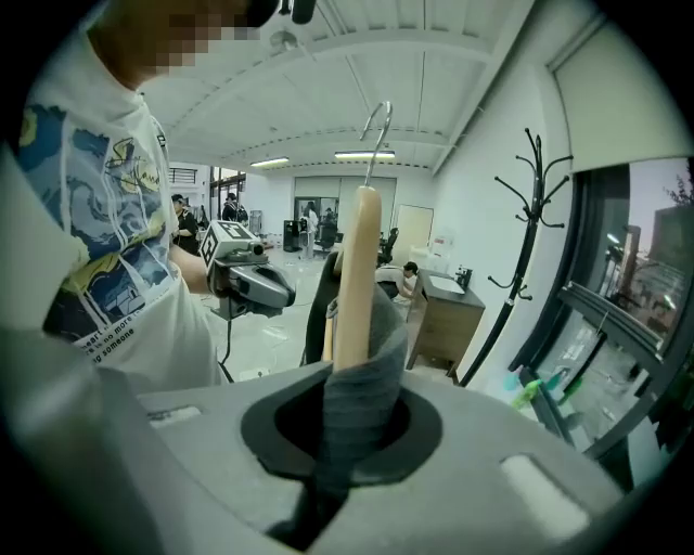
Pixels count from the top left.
So is pixel [462, 208] further from the camera than 400cm, would you say?
A. No
B. Yes
A
So is pixel [499, 309] further from the camera than 60cm, would you say?
A. Yes
B. No
A
So is pixel [339, 180] further from the camera than 1100cm, would you say?
A. Yes
B. No
B
So is pixel [450, 270] further from the camera than 160cm, would you say?
A. No
B. Yes
B
So is pixel [321, 147] further from the camera than 560cm, would you say?
A. No
B. Yes
A
So is pixel [476, 244] further from the camera than 200cm, would you say?
A. Yes
B. No
B
Checking: how far is pixel [499, 309] from pixel [471, 153]?
A. 211cm
B. 20cm
C. 97cm
D. 44cm
A
